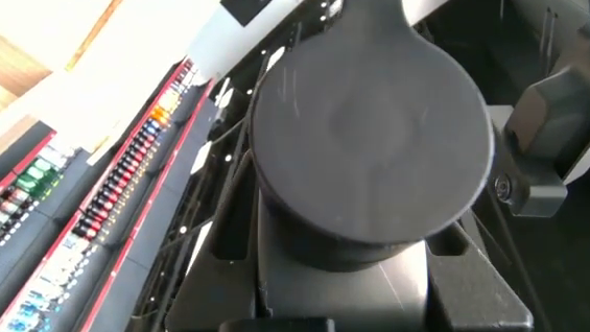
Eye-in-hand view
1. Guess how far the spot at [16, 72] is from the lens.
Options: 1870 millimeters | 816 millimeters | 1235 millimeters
816 millimeters
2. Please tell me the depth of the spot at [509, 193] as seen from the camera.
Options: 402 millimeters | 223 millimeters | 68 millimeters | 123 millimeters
223 millimeters
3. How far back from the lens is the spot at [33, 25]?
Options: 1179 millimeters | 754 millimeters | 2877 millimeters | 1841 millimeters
754 millimeters
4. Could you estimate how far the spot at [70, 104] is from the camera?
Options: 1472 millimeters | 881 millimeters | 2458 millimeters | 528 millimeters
881 millimeters
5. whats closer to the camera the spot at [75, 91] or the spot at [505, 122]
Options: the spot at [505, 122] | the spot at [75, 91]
the spot at [505, 122]
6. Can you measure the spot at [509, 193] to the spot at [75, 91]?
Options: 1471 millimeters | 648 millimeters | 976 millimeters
976 millimeters
